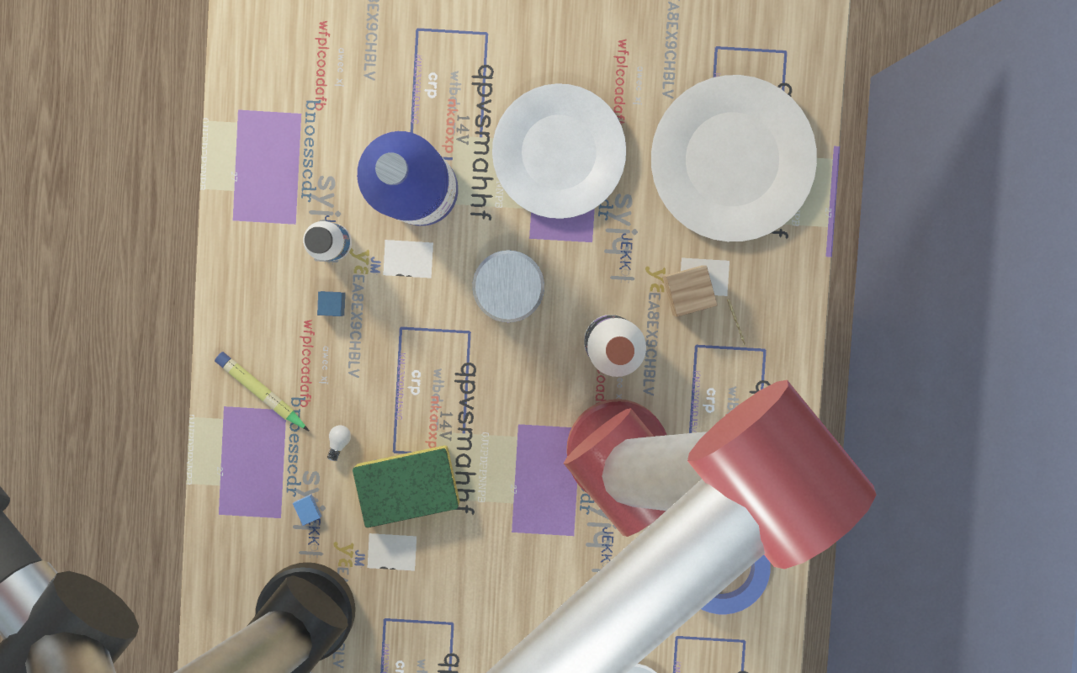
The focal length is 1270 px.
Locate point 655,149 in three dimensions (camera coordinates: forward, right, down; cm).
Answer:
(150.4, 13.8, -22.2)

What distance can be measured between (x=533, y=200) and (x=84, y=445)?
4.435 feet

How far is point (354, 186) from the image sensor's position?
1.52m

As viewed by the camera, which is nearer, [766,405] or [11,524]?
[766,405]

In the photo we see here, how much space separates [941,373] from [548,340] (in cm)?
69.7

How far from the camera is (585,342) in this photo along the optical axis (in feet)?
4.88

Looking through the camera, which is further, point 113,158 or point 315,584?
point 113,158

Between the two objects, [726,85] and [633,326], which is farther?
[726,85]

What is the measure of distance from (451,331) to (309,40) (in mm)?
385

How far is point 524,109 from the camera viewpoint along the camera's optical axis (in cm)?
150.4

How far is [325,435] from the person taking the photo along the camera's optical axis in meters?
1.54

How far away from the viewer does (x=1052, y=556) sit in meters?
1.46

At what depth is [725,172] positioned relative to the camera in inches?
59.69

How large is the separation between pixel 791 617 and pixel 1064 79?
2.371ft

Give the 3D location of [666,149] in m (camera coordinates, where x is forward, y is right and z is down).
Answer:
(1.507, 0.152, -0.222)

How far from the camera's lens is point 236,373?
1518 mm

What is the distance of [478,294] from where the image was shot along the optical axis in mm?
1493

